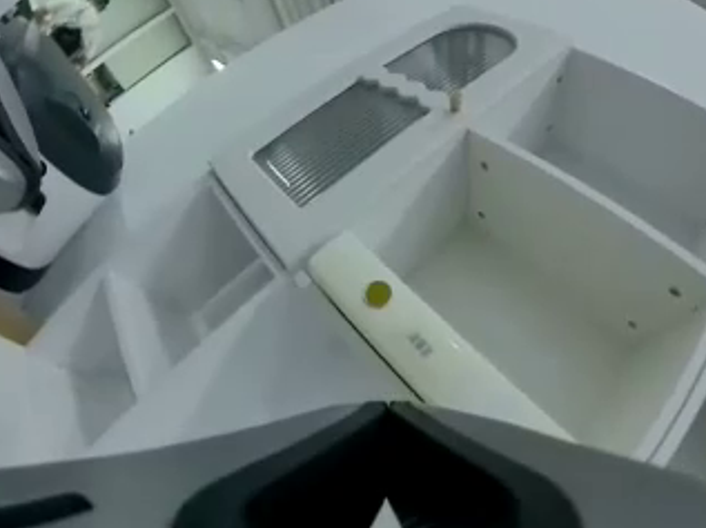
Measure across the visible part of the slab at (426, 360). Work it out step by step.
Real size ≈ 6.2 cm
Opposite edges: (406, 382), (455, 330)
Size in pixels = sqrt((455 - 406)^2 + (382 - 330)^2) = 71 px
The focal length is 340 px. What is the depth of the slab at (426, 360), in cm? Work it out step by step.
Depth = focal length * real size / size in pixels = 340 * 6.2 / 71 = 29.7 cm
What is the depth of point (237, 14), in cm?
318.8
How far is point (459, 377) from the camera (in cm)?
26.7
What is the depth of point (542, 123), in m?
0.637
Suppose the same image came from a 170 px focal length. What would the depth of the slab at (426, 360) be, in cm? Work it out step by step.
Depth = focal length * real size / size in pixels = 170 * 6.2 / 71 = 14.8 cm
